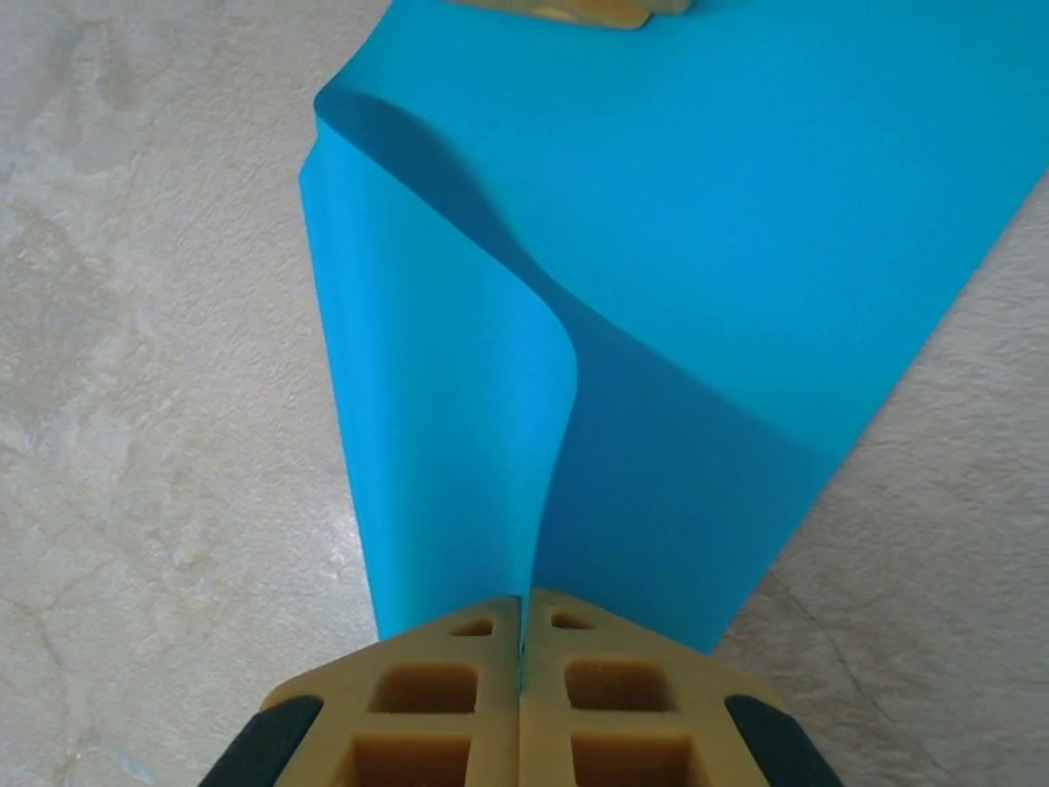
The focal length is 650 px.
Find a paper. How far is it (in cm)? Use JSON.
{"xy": [635, 271], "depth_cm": 8.8}
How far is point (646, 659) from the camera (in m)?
0.071
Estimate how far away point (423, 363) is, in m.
0.100
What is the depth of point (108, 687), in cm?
12.7
